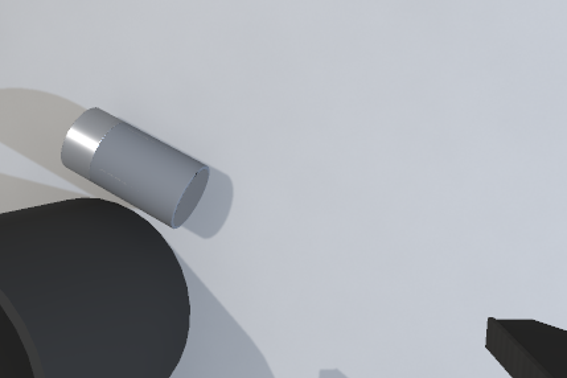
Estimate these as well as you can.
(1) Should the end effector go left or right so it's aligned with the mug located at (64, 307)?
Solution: My answer: left.
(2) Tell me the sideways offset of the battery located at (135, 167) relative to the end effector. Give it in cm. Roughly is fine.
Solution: Best guess: 3 cm left.
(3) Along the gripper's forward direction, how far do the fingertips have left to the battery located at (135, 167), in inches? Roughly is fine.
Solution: About 4 in.
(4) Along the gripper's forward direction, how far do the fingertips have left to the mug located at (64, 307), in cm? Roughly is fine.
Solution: About 6 cm, forward only.
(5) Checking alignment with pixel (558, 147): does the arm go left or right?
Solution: Right, that's it.
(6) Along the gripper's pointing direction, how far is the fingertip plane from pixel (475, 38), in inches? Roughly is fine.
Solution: Approximately 4 in.
